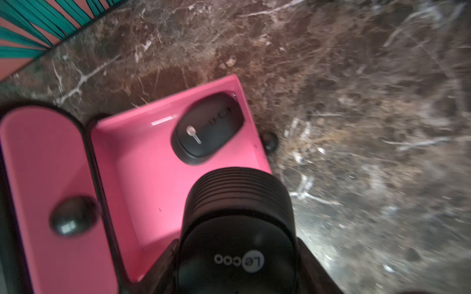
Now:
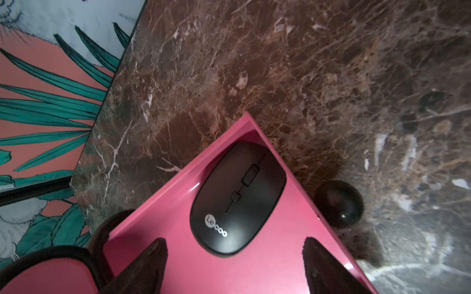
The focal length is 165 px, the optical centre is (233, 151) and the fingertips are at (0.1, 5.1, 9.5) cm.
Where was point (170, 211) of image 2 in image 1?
[146, 130]
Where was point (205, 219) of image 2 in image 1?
[187, 130]
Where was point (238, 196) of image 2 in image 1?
[214, 122]
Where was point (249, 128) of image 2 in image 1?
[231, 86]
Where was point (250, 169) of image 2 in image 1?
[225, 110]
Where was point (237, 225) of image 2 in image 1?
[209, 138]
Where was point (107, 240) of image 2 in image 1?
[95, 127]
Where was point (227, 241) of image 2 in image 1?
[199, 146]
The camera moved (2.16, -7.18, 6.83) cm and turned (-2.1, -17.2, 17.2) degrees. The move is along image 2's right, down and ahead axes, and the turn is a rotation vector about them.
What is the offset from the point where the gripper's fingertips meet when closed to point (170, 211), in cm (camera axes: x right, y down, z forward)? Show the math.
Match in image 1: (146, 130)
Lens distortion: small, but non-square pixels can throw off triangulation
Depth by eye ≈ 16.9 cm
Right of the camera ≈ -6.5 cm
Down from the camera ≈ 5.8 cm
From the fingertips = (right, down, depth) - fingertips = (-6.5, 5.8, 16.9) - (0.1, 5.1, 9.5) = (-6.6, 0.7, 7.4) cm
Between the fingers? no
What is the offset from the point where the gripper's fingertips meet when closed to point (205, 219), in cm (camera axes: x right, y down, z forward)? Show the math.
Match in image 1: (187, 130)
Lens distortion: small
Without the rotation = (187, 130) rotated by (2.1, 17.2, -17.2) degrees = (232, 132)
Shift in y = 132 - 219 = -87 px
Pixels from centre = 132 - 151 = -19 px
Depth = (focal length * move down - pixels from centre * move ahead) / shift = (165 * (-7.18) - (-19) * 6.83) / (-87) = (-1184.7 - (-129.77)) / (-87) = -1054.93 / (-87) = 12.1 cm
Right of the camera ≈ -2.0 cm
Down from the camera ≈ 4.7 cm
From the fingertips = (right, down, depth) - fingertips = (-2.0, 4.7, 12.1) - (0.1, 5.1, 9.5) = (-2.1, -0.4, 2.6) cm
Between the fingers? no
